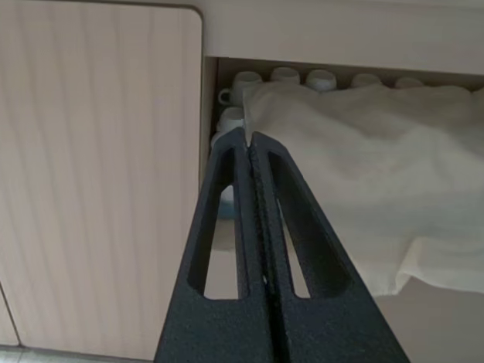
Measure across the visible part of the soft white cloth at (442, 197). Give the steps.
True size ≈ 38.7 cm
Opposite edges: (441, 287), (444, 87)
Apparent size = √((444 - 441)² + (287 - 87)²) = 200 px
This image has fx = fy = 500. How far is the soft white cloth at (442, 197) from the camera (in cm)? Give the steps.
Distance = focal length × true size / apparent size = 500 × 38.7 / 200 = 96.8 cm
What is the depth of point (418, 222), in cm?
92.7
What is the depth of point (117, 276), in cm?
96.9
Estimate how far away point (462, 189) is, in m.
0.888
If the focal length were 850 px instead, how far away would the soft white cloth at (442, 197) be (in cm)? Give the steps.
Distance = focal length × true size / apparent size = 850 × 38.7 / 200 = 164.5 cm
